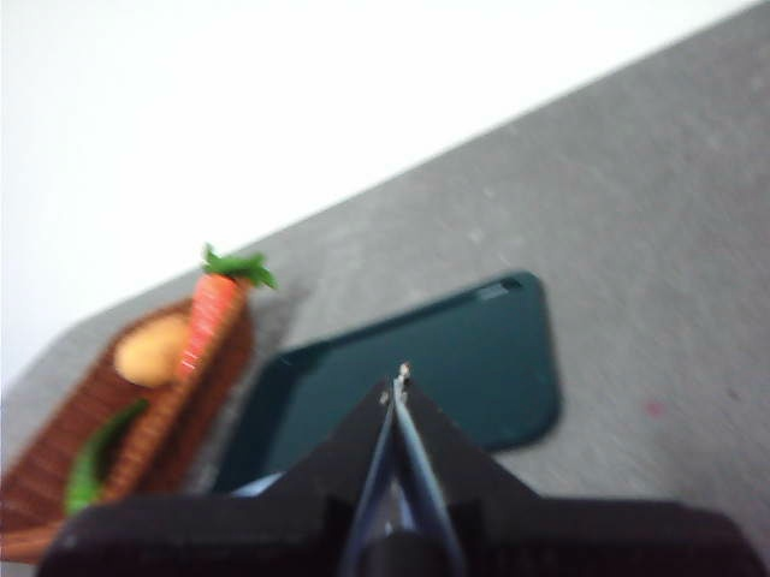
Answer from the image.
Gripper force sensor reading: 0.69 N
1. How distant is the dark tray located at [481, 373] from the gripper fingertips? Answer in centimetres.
About 24.7 centimetres.
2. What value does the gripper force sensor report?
The gripper force sensor reports 0.69 N.
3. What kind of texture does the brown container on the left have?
Woven, like wicker
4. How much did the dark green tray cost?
The photo can't show what the tray cost, so I can't tell.
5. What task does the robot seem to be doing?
Possibly moving toy food between containers
